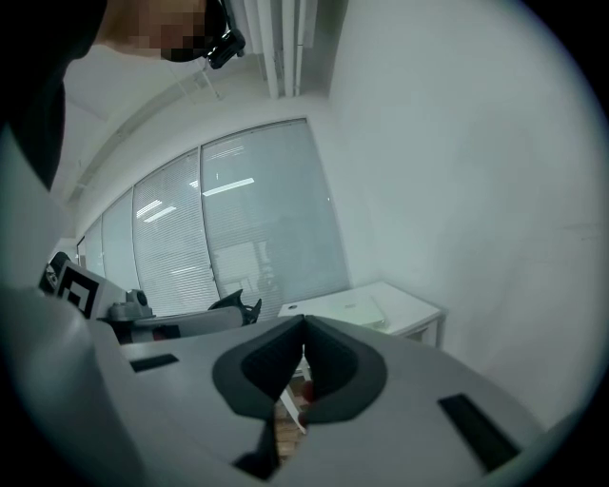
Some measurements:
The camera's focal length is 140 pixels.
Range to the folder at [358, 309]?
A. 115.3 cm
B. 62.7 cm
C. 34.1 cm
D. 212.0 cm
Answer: B
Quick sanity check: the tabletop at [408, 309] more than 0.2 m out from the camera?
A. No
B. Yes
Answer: B
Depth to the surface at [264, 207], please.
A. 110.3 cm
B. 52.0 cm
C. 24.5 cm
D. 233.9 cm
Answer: A
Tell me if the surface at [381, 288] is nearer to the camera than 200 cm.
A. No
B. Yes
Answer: B
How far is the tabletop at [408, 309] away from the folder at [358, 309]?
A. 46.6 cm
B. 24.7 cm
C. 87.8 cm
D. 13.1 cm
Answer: B
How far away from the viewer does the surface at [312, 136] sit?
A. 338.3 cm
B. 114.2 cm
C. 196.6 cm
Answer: B
